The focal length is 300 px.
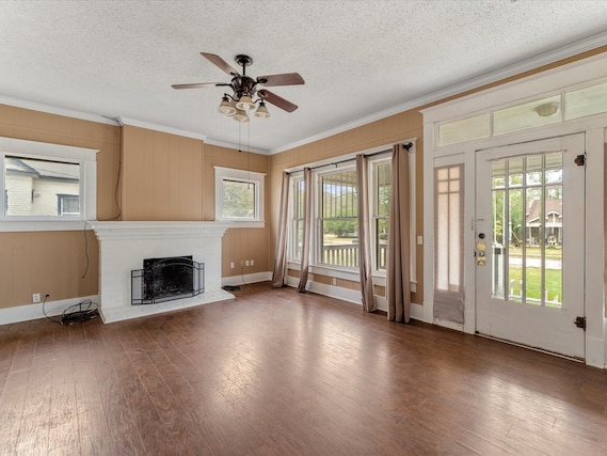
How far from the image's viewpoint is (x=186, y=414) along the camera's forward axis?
6.85 ft

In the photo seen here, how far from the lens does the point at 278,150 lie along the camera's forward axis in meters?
6.52

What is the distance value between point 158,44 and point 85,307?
397 cm

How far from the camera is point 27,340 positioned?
139 inches

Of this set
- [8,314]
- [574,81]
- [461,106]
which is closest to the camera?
[574,81]

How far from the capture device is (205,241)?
5.46 metres

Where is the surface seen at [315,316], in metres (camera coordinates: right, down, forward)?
(0.17, 1.25, 4.18)

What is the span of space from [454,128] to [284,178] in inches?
135

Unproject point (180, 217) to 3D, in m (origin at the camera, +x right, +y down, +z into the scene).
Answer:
(-2.15, -0.19, 5.33)

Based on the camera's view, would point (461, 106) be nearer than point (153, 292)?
Yes

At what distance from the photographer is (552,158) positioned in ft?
9.32

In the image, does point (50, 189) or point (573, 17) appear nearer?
point (573, 17)

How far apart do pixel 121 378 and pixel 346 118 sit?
4284 mm

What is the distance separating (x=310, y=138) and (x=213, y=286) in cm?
332

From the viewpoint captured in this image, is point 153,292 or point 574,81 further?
point 153,292

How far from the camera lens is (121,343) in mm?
3388

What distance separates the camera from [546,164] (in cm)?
287

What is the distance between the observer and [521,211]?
10.0ft

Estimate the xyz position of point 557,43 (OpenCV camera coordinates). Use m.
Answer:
(2.38, -1.73, 2.65)

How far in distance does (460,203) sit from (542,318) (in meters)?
1.47

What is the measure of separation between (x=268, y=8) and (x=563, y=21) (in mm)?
2450

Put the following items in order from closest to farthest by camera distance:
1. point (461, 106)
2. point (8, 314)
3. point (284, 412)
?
point (284, 412) → point (461, 106) → point (8, 314)

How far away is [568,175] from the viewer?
8.98 ft
